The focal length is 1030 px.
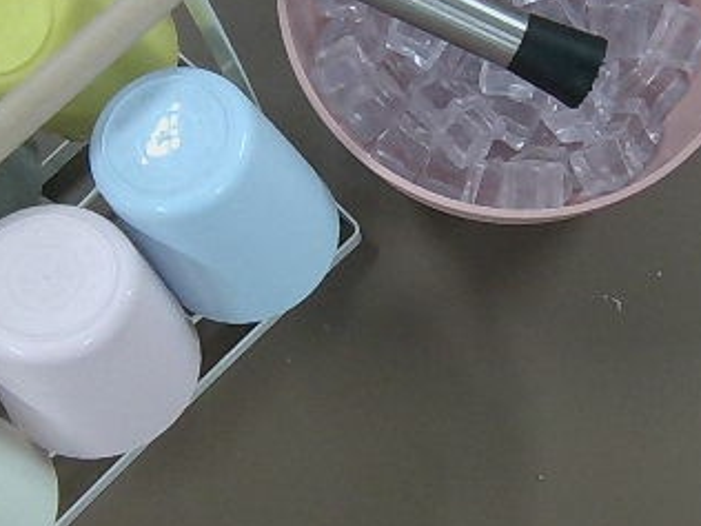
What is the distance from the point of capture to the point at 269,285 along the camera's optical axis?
1.283ft

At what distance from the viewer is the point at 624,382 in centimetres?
47.8

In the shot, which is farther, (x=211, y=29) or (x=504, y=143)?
(x=504, y=143)

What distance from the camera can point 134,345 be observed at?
353mm

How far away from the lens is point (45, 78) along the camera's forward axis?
1.131ft

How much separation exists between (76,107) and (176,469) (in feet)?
0.60

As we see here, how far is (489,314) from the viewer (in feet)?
1.61

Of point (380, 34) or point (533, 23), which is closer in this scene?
point (533, 23)

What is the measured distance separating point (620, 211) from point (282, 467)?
0.667 feet

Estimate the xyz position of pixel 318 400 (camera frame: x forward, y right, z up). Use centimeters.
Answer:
(48.8, -1.5, -6.5)

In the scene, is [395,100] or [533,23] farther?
[395,100]

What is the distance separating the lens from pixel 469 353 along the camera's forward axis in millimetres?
487

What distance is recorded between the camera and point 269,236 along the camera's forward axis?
0.37 m

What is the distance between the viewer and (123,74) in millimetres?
391

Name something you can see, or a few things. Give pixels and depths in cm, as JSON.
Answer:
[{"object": "pink ice bowl", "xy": [520, 1], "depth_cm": 46.0}]

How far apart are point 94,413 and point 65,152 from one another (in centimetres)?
19.3

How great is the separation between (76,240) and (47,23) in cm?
7.5

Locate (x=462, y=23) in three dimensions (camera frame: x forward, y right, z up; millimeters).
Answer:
(421, 45, 96)
